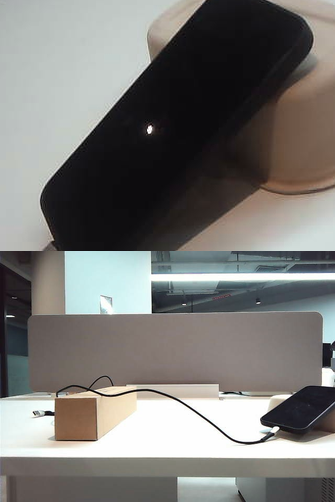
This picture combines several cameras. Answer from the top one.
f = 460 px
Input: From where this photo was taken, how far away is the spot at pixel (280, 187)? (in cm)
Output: 23.8
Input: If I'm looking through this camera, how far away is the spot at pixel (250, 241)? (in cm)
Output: 22.3
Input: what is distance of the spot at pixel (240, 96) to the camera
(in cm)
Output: 21.6
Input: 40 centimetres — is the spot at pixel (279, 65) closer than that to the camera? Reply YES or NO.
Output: YES
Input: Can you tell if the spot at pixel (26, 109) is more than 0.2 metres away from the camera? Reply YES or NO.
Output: YES
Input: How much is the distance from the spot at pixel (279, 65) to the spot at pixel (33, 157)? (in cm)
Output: 20.9
